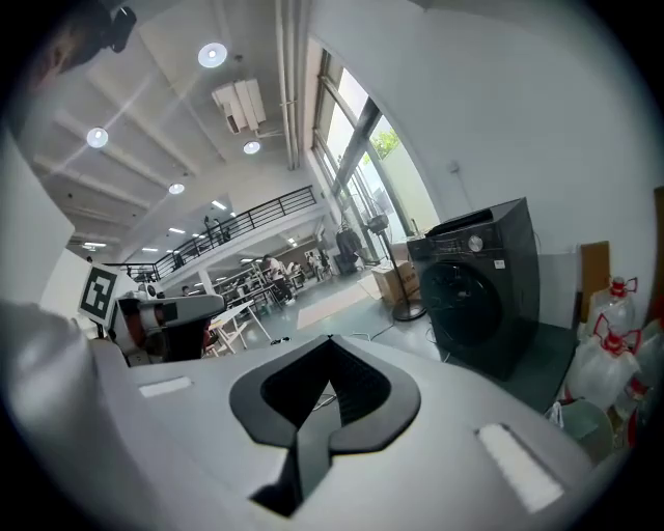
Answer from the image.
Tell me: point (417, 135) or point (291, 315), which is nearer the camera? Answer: point (417, 135)
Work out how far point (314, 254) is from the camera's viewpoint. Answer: around 5.28 m
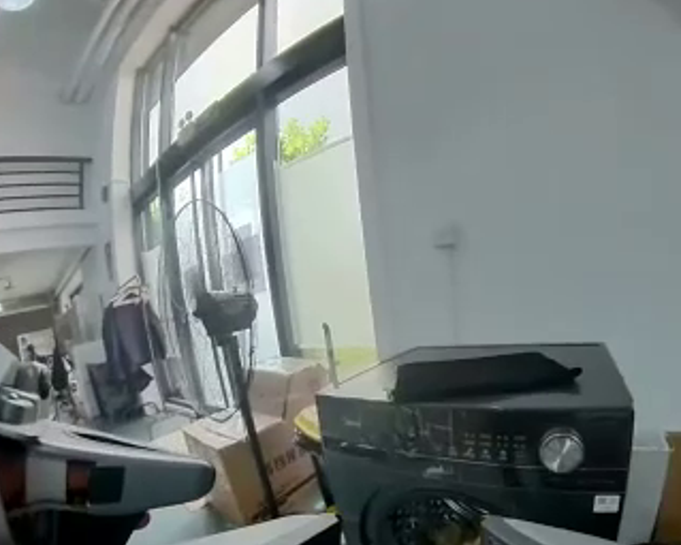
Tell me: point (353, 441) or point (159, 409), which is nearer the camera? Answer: point (353, 441)
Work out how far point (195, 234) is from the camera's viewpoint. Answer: around 2.92 m
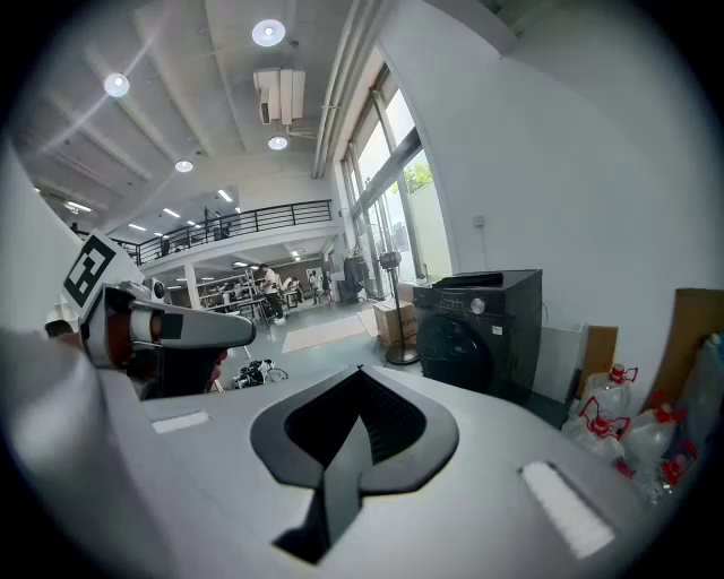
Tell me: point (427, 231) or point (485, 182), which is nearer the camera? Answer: point (485, 182)
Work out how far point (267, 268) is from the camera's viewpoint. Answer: around 4.20 m
